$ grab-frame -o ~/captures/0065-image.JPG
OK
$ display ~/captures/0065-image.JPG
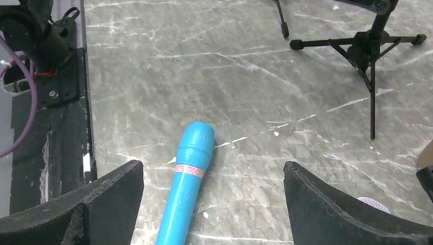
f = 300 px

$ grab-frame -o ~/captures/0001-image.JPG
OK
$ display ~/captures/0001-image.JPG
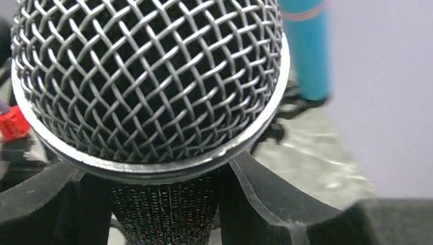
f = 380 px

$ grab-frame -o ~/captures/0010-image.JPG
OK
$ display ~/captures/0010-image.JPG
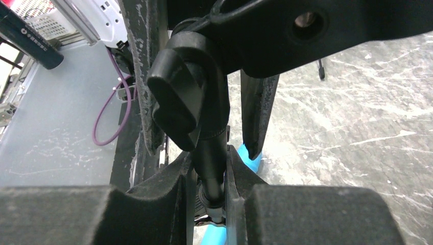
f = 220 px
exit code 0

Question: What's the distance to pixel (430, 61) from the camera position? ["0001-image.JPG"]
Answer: Roughly 0.59 metres

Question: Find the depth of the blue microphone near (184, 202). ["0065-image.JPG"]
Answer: Roughly 0.35 metres

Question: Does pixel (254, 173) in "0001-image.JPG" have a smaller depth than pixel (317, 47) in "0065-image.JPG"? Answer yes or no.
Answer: Yes

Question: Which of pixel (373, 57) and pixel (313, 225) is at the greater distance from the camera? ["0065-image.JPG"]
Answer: Pixel (373, 57)

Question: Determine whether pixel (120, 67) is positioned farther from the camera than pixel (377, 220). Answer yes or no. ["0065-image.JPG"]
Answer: Yes

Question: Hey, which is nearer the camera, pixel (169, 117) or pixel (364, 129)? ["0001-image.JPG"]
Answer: Pixel (169, 117)

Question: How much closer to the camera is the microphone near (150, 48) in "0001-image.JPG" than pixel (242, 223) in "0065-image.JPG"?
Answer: 0.29 metres

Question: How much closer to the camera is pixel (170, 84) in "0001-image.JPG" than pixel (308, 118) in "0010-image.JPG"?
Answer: 0.34 metres

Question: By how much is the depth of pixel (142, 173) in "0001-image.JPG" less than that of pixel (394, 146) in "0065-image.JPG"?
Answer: 0.30 metres

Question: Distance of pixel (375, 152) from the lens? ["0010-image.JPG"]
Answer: Roughly 0.35 metres

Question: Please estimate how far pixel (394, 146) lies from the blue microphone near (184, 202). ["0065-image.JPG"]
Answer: Roughly 0.27 metres

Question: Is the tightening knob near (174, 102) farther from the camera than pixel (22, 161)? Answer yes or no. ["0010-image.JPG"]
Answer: No

